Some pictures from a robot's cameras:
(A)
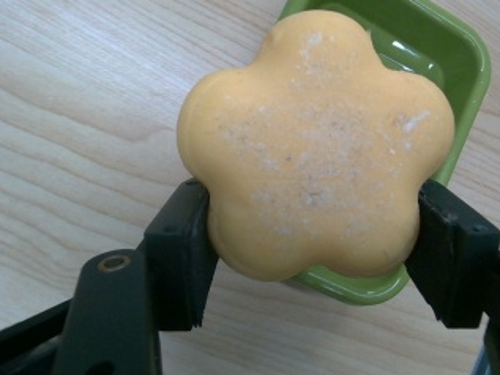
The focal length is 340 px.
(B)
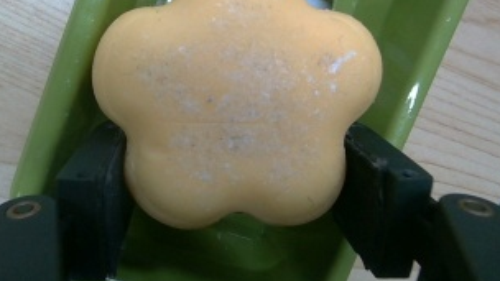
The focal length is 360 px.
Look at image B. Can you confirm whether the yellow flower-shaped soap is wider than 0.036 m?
Yes.

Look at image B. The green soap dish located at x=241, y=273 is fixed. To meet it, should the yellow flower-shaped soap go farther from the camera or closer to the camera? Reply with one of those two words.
Farther.

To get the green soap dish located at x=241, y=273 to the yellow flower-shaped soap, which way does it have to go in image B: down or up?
Up.

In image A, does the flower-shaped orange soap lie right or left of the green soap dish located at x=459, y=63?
Left.

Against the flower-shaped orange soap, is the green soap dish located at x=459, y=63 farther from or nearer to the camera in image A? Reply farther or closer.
Farther.

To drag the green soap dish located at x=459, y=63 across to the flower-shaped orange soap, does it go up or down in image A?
Down.

